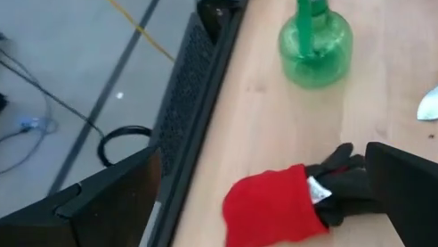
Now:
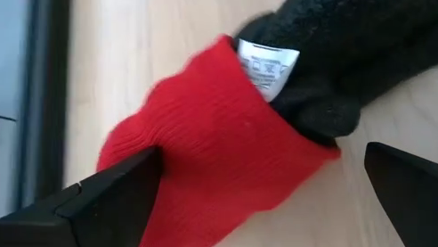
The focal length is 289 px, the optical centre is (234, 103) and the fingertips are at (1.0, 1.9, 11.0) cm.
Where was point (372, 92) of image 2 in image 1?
[350, 212]
